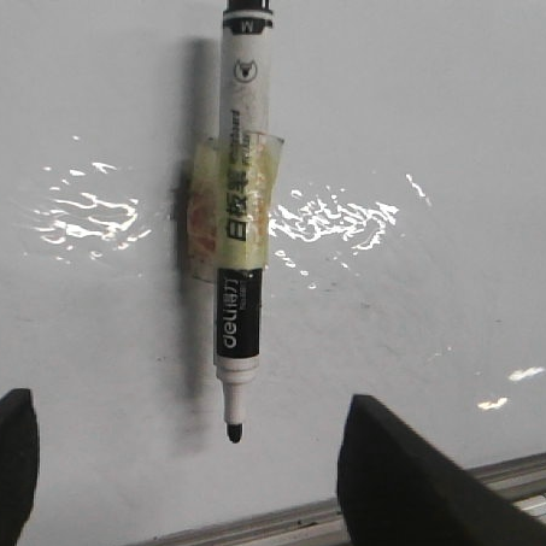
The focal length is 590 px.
**how far up or down should you move the gripper, in its own frame, to line up on the marker near (244, 193) in centimetres?**
up by 2.8

**Checking alignment with the marker near (244, 193): does the arm go left or right?**
right

**What is the depth gap between the gripper fingertips and the marker near (244, 193), along the approach direction only in centimetres? Digits only.**
8.1

